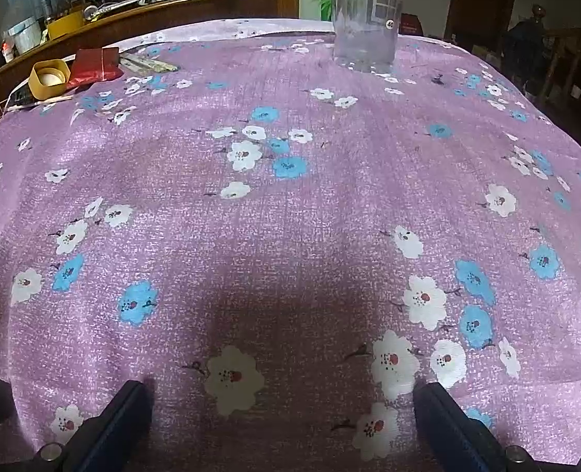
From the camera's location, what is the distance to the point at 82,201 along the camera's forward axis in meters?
0.18

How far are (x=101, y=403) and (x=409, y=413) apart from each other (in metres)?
0.12

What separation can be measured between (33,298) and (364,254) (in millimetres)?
177

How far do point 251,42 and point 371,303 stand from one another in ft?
1.60

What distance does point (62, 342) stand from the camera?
4.47 inches

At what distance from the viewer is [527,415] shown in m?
0.09

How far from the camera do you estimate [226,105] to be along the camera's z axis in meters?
0.27

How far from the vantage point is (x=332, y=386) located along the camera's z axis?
107 mm

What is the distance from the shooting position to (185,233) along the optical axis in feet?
0.53

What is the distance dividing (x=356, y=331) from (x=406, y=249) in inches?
2.16

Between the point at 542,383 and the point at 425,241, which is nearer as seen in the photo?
the point at 542,383

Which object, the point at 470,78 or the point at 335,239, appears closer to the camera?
the point at 335,239

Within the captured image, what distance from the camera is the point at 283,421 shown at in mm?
98

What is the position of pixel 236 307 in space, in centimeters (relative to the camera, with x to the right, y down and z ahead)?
(-2.3, 3.0, 13.1)

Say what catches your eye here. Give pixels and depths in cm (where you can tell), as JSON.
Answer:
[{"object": "clear plastic jug", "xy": [367, 17]}, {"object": "yellow tape roll", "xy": [49, 78], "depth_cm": 34.4}, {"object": "red wrapper", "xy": [95, 64], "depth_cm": 38.3}]

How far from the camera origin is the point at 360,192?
7.24 inches

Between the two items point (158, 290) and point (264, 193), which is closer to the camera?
point (158, 290)

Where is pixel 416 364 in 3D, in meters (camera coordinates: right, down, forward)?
(0.051, 0.050, 0.113)
